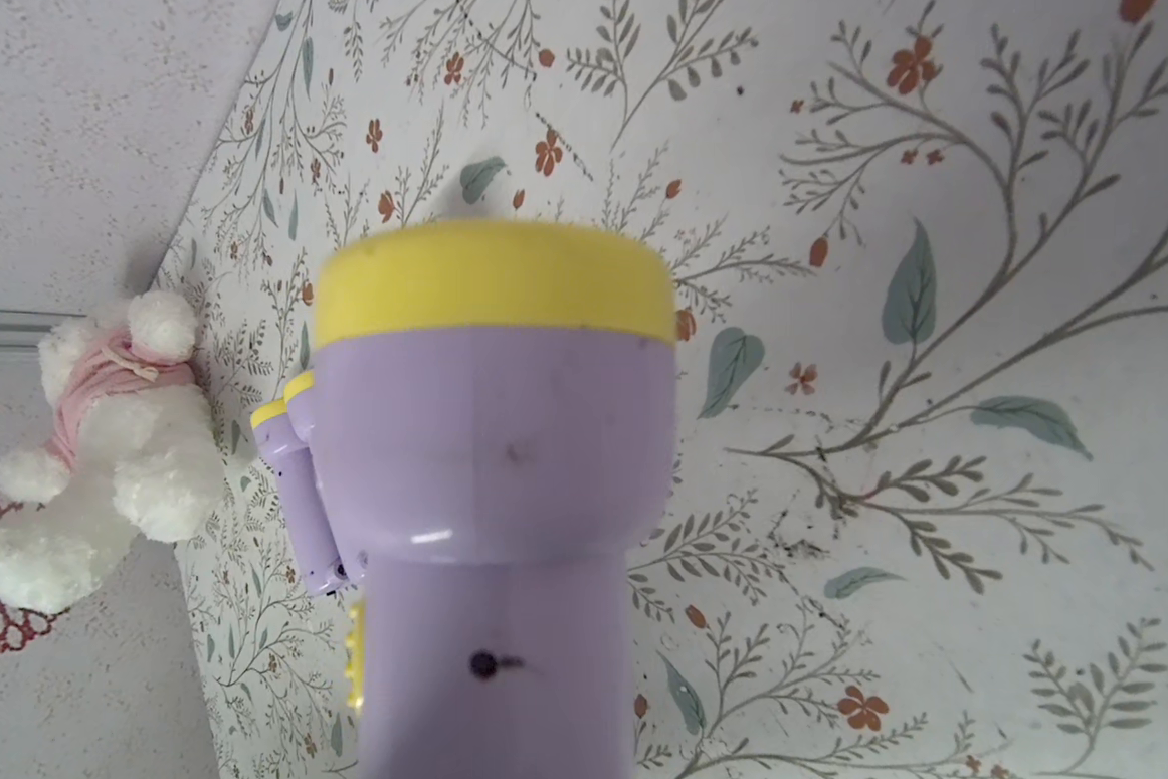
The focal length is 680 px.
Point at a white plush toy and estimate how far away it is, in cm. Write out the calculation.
Pixel: (126, 472)
Edges: (78, 599), (160, 290)
Size in the image = √((160 − 78)² + (599 − 290)²) = 320 px
True size ≈ 24.6 cm
Distance from the camera = focal length × true size / size in the image = 680 × 24.6 / 320 = 52.3 cm
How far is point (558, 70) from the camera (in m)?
0.29
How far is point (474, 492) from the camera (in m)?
0.07
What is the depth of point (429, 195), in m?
0.36
